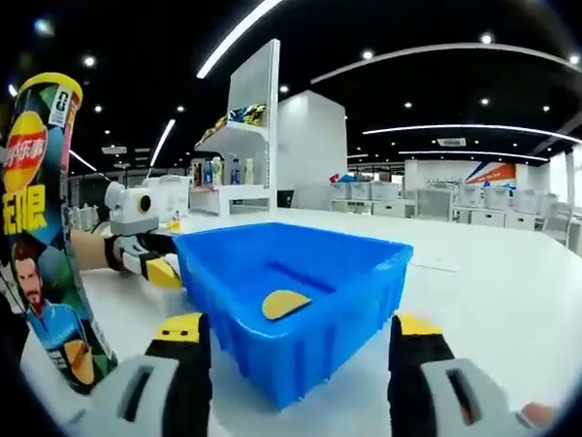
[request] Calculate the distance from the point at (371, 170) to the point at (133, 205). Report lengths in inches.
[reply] My estimate is 230.6 in.
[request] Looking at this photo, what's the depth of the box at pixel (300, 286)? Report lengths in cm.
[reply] The depth is 25.7 cm.
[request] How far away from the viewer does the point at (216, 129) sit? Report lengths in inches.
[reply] It's roughly 44.1 in from the lens.
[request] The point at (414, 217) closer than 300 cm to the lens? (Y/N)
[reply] Y
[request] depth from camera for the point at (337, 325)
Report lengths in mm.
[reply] Roughly 95 mm from the viewpoint.
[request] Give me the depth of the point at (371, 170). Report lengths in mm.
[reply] It's about 5356 mm away.
